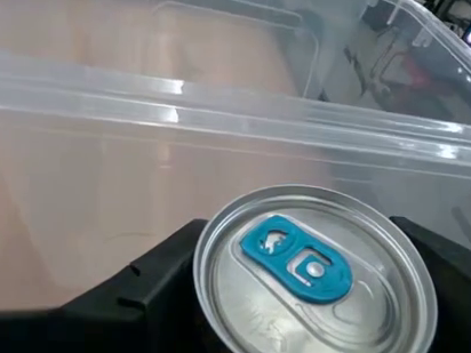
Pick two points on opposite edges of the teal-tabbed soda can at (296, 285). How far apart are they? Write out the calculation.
Physical span ≈ 5.3 cm
Edge pixels: (196, 285), (432, 285)
Apparent span = 432 − 196 = 236 px
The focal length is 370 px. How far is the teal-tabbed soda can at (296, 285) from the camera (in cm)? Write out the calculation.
Distance from the camera = focal length × physical span / apparent span = 370 × 5.3 / 236 = 8.3 cm
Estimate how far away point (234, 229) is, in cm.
9.1
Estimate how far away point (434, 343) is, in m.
0.087
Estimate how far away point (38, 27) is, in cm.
37.6
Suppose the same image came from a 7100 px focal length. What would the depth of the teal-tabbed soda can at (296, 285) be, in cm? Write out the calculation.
Distance from the camera = focal length × physical span / apparent span = 7100 × 5.3 / 236 = 159.4 cm
